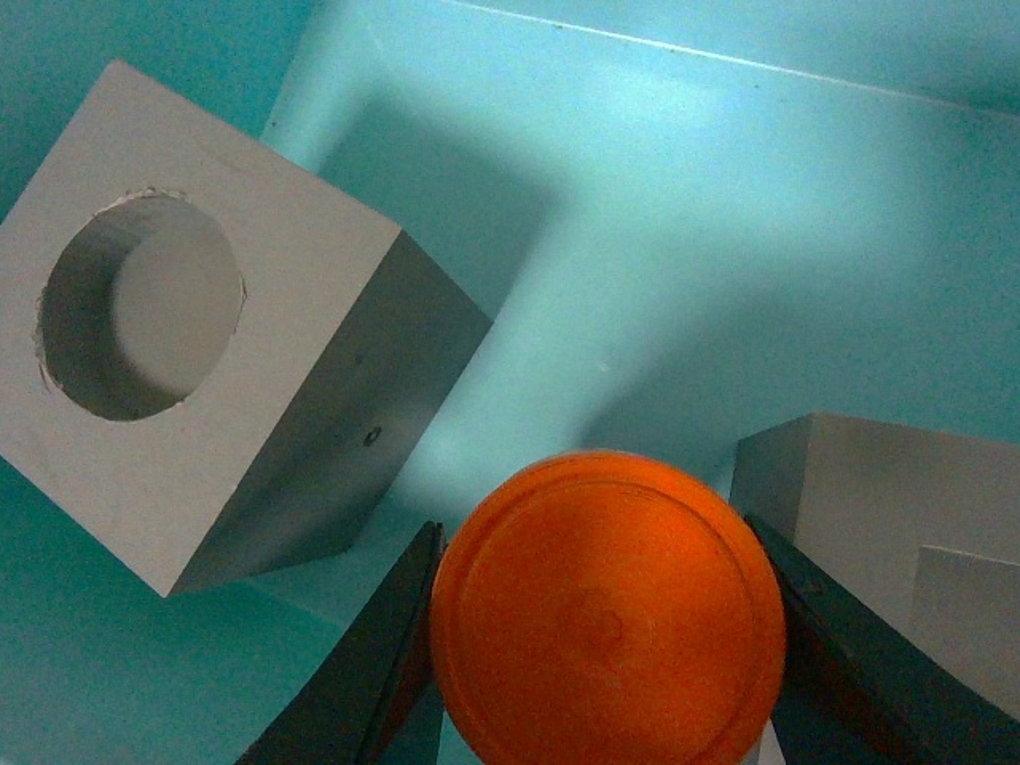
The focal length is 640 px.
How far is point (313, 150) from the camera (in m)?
0.234
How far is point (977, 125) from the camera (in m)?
0.192
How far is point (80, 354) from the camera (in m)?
0.149
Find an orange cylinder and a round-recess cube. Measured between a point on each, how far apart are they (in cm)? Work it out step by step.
Orange cylinder: pixel (606, 623), depth ~ 8.2 cm
Round-recess cube: pixel (207, 399), depth ~ 13.4 cm
Difference across the image ~ 8.2 cm
Depth difference = 13.4 - 8.2 = 5.2 cm
Total distance = sqrt(difference across the image**2 + depth difference**2) = sqrt(8.2**2 + 5.2**2) = 9.7 cm
